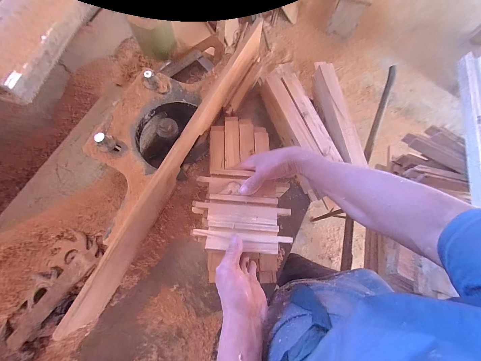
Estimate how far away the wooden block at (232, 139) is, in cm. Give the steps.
Opposite edges: (230, 116), (232, 167)
Actual size ≈ 13.5 cm
Size in pixels = √((232 − 230)² + (167 − 116)²) = 51 px
Focal length ≈ 220 px
Depth = focal length × actual size / size in pixels = 220 × 13.5 / 51 = 58.2 cm
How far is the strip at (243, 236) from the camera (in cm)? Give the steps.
Opposite edges: (191, 232), (292, 241)
Actual size ≈ 18.6 cm
Size in pixels = √((292 − 191)² + (241 − 232)²) = 101 px
Depth = focal length × actual size / size in pixels = 220 × 18.6 / 101 = 40.5 cm
